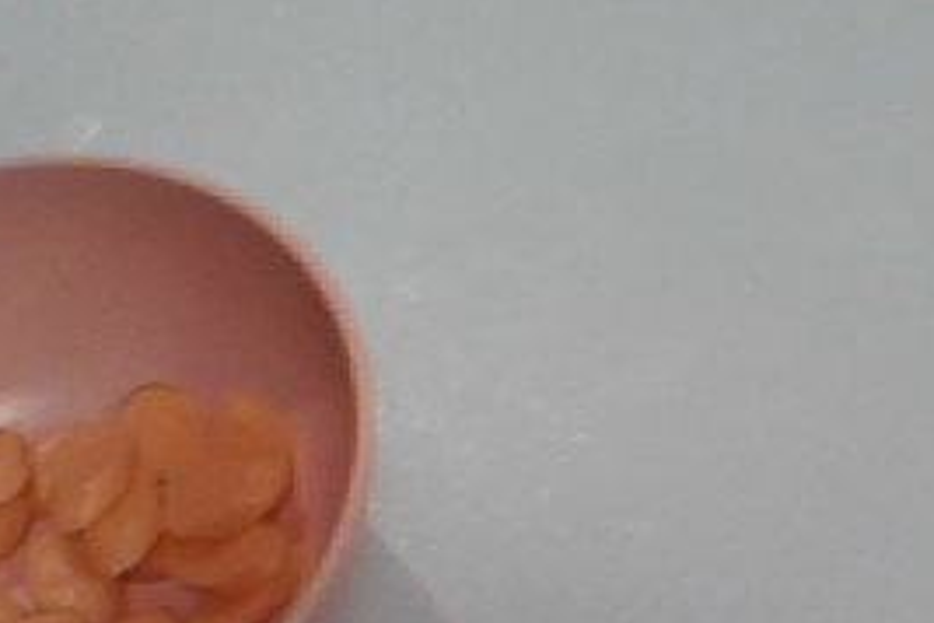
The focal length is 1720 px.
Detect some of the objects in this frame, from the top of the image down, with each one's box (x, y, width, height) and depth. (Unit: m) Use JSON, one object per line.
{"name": "orange carrot slice", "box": [119, 385, 91, 95], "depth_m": 0.339}
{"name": "orange carrot slice", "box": [164, 396, 130, 143], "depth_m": 0.327}
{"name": "orange carrot slice", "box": [35, 420, 98, 112], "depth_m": 0.336}
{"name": "orange carrot slice", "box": [80, 458, 84, 120], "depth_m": 0.323}
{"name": "orange carrot slice", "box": [150, 522, 140, 73], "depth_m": 0.318}

